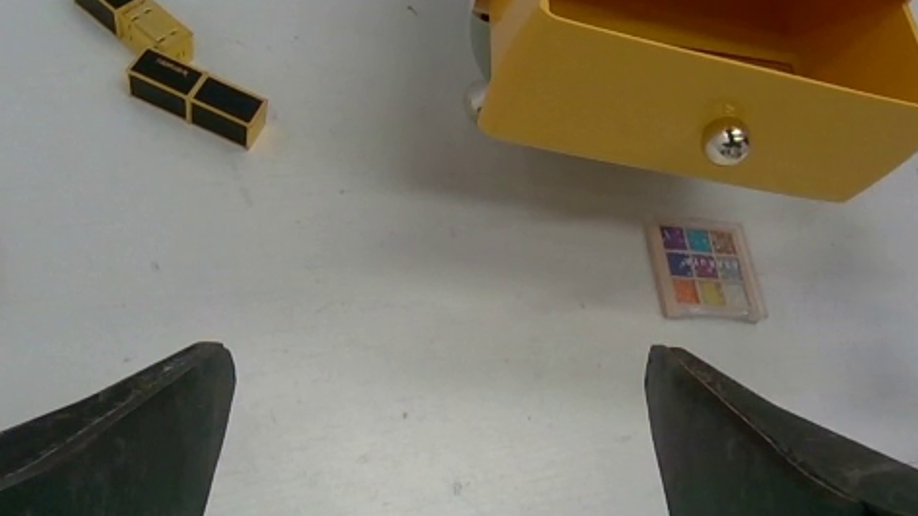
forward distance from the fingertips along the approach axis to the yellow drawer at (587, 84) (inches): 7.8
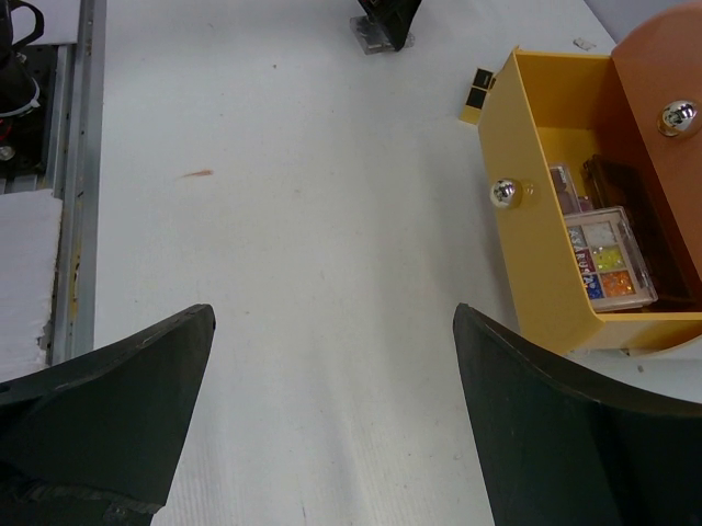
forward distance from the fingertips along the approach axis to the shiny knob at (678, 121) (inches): 5.7
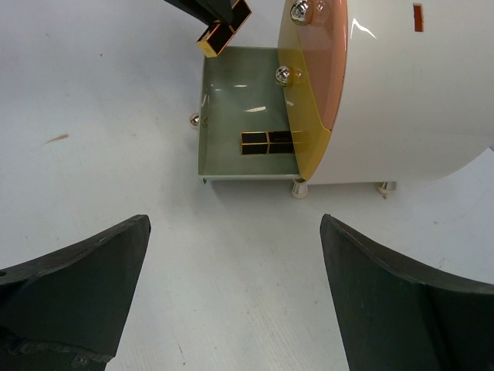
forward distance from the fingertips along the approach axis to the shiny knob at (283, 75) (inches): 8.8
